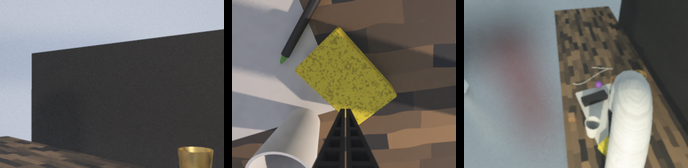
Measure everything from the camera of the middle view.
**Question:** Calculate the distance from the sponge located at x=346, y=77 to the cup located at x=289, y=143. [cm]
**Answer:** approximately 8.7 cm

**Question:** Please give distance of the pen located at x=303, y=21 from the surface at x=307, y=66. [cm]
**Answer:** approximately 5.3 cm

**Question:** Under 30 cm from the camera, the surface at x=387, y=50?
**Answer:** yep

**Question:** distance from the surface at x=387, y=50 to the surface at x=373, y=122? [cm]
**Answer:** approximately 10.8 cm

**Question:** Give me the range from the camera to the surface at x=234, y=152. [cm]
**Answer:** approximately 28.1 cm

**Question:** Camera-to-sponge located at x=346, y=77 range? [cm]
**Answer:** approximately 17.8 cm

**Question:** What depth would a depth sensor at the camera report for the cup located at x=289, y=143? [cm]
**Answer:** approximately 16.5 cm

